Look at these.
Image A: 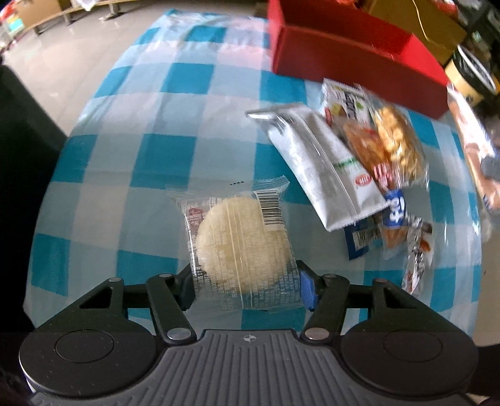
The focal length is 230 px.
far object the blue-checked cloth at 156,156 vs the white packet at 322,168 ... The blue-checked cloth.
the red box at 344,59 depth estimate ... 21.1 cm.
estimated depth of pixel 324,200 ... 15.3 cm.
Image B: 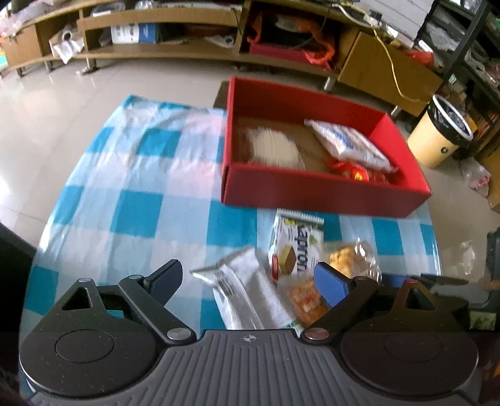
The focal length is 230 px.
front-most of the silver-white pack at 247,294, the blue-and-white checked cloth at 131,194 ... The silver-white pack.
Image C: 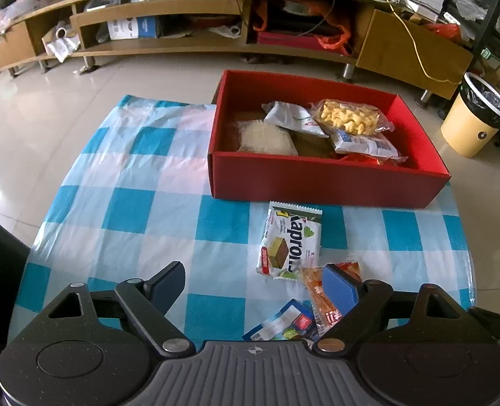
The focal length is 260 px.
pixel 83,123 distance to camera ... 74.8 cm.
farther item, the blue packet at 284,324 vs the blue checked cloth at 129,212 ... The blue checked cloth.
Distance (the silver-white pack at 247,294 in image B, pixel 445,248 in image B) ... 88.3 cm.
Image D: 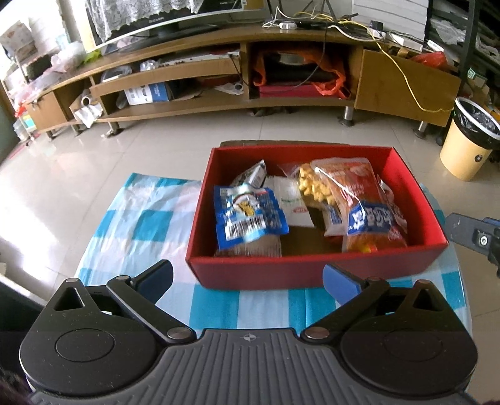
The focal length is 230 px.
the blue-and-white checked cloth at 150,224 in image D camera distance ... 32.7 cm.
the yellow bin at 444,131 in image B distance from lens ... 66.3 cm.
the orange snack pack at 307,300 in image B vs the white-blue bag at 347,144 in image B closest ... The orange snack pack.
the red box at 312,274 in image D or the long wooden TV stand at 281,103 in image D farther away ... The long wooden TV stand.
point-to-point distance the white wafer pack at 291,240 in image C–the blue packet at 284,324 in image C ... 8.3 cm.
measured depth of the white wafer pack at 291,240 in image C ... 25.6 cm.
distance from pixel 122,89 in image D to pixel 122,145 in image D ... 27.7 cm.
